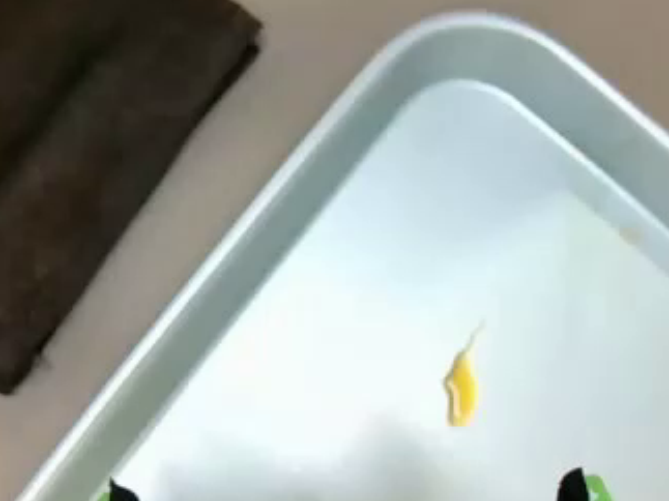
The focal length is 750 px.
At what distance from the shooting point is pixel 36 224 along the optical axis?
0.771ft

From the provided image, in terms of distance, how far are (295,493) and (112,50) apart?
0.540 feet

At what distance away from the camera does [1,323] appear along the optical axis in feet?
0.742

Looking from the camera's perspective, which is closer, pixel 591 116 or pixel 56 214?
pixel 56 214

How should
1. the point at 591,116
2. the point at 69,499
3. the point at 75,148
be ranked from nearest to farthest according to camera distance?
the point at 69,499
the point at 75,148
the point at 591,116

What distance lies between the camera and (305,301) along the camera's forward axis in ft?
0.831

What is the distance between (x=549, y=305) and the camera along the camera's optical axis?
26.8cm

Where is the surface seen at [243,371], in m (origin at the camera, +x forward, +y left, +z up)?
(0.245, 0.030, -0.040)

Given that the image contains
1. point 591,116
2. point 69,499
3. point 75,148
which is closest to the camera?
point 69,499

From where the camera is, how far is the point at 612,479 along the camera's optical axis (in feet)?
0.848

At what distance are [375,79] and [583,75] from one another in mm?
79

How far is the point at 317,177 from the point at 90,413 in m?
0.104

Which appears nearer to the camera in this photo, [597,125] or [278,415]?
[278,415]

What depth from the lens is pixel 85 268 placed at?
239 millimetres

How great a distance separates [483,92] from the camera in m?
0.279

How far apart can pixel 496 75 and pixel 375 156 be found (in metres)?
0.057

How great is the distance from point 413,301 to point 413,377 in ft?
0.087

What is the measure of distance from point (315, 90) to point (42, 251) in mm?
113

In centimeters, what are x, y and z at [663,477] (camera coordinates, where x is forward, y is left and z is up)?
(26.2, -12.6, -8.6)

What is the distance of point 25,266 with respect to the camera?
0.760 feet

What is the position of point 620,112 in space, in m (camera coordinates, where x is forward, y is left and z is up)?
(0.264, -0.106, 0.051)

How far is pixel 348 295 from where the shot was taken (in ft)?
0.841

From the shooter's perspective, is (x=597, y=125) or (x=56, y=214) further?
(x=597, y=125)
